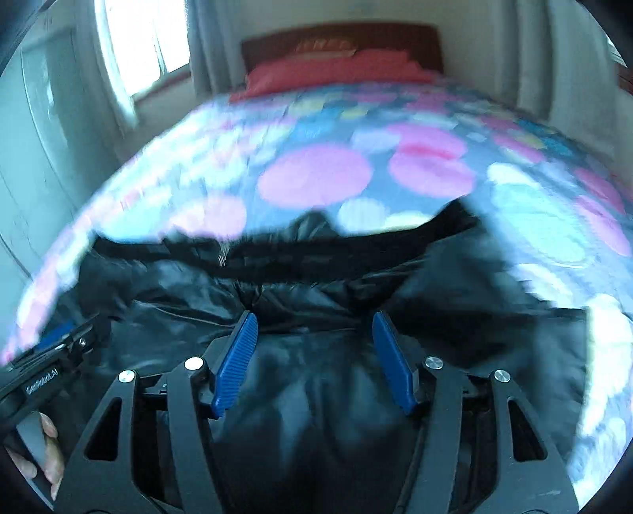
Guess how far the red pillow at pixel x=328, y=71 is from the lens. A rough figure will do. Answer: The red pillow at pixel x=328, y=71 sits 85 cm from the camera.
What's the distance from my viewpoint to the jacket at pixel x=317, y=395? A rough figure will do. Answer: The jacket at pixel x=317, y=395 is at a depth of 12 cm.
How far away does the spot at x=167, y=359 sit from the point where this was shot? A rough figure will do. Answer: The camera is separated from the spot at x=167, y=359 by 14 cm.
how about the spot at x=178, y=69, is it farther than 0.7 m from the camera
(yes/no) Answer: Yes.
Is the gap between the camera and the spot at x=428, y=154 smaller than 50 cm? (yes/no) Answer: Yes.
